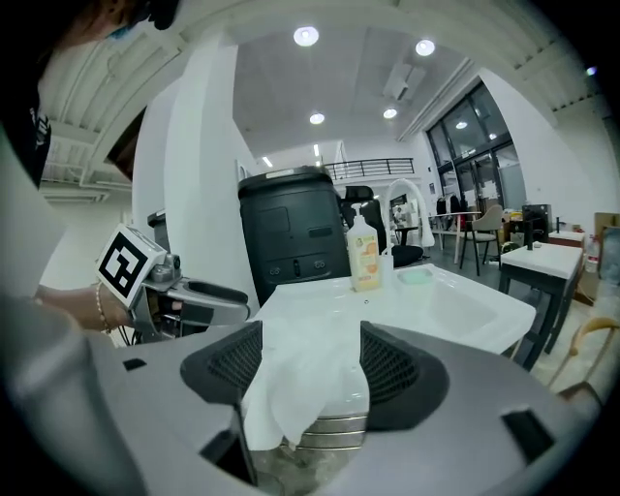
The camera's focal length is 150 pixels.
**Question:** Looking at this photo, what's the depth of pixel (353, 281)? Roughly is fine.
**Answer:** 52 cm or so.

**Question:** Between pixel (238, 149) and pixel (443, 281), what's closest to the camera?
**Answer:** Pixel (443, 281) sits closer.

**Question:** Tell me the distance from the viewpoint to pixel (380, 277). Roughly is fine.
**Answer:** 47 cm.

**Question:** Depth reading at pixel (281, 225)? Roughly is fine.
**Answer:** Somewhere near 69 cm.

